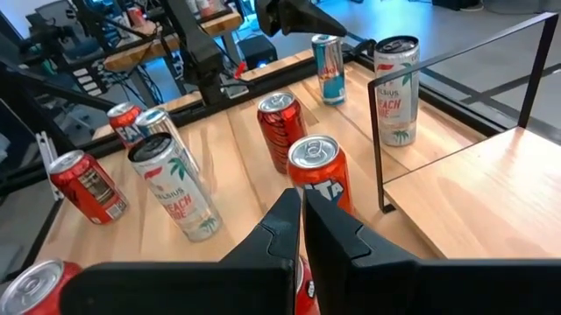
<question>Judging by the image, how wide do you think the silver canned beverage at (159, 157) is?</question>
<answer>Approximately 5.4cm.</answer>
<question>How much does the silver canned beverage at (159, 157) measure along its longest side?</question>
<answer>Approximately 15.9cm.</answer>
<question>The blue-and-silver Red Bull can at (326, 43) or the red cola can at (279, 108), which one's closer?</question>
<answer>The red cola can.</answer>
<question>How far is the silver canned beverage at (159, 157) from the silver can at (154, 122)?</question>
<answer>Approximately 15.4cm.</answer>
<question>Camera-to-silver can at (154, 122) range?</question>
<answer>Approximately 44.7cm.</answer>
